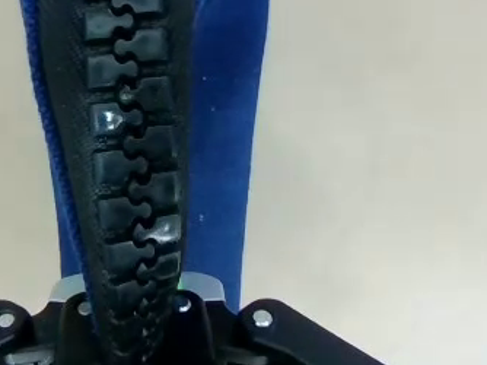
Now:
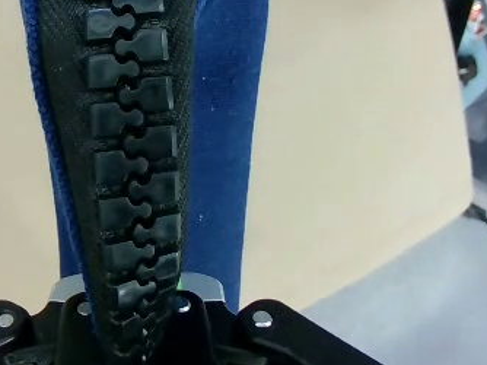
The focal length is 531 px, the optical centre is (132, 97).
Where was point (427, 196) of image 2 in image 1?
out of view
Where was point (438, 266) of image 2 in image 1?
out of view
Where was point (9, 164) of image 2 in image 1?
[24, 236]
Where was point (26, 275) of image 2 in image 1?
out of view
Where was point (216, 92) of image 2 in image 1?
moved
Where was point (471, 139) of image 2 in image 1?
out of view
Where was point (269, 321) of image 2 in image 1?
on the gripper
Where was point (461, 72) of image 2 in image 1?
out of view
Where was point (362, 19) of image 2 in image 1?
out of view
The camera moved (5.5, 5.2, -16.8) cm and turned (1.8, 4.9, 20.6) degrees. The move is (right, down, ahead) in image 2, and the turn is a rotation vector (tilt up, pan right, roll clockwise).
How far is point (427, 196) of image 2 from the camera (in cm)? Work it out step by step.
Match in image 1: out of view, so can't triangulate
Estimated depth: about 53.8 cm
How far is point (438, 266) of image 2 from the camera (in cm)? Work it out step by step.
Match in image 1: out of view, so can't triangulate
Estimated depth: about 174.0 cm
